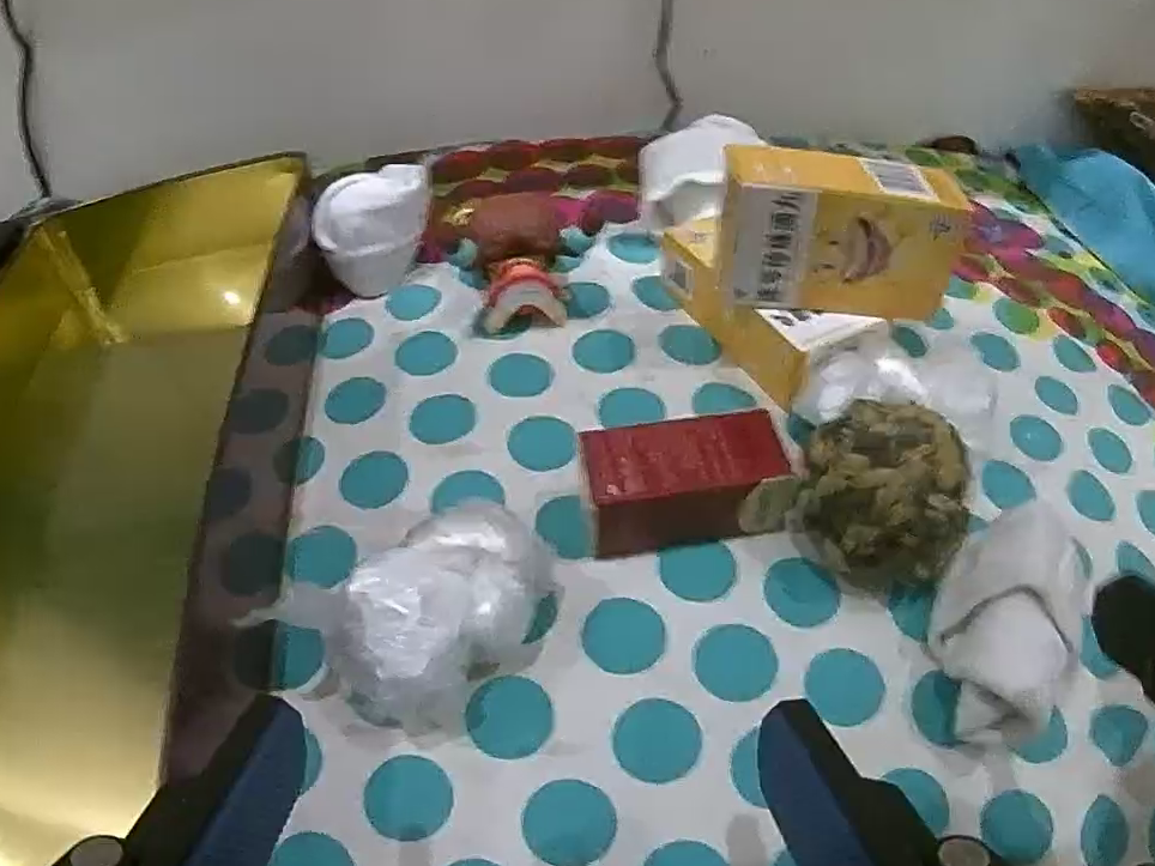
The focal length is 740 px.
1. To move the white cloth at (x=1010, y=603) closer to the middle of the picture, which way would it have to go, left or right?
Left.
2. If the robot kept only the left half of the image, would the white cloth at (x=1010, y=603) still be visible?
No.
